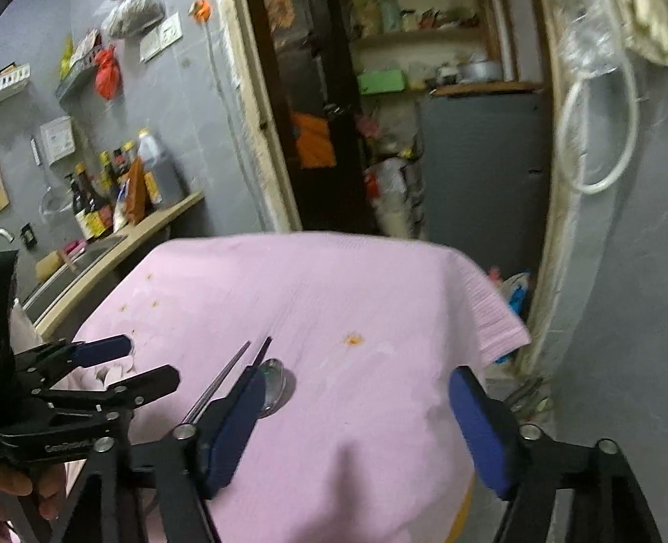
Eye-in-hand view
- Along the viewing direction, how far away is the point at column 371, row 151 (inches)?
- The camera is 63.5in from the point at column 371, row 151.
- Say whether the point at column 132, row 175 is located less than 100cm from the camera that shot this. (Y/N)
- Y
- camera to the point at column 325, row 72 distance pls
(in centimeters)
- Its depth is about 121.2cm.
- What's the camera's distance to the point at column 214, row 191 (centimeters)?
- Roughly 77.6cm from the viewpoint.
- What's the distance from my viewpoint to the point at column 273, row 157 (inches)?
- Around 27.5in.
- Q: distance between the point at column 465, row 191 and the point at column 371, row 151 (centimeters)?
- About 85.5cm, straight-line.
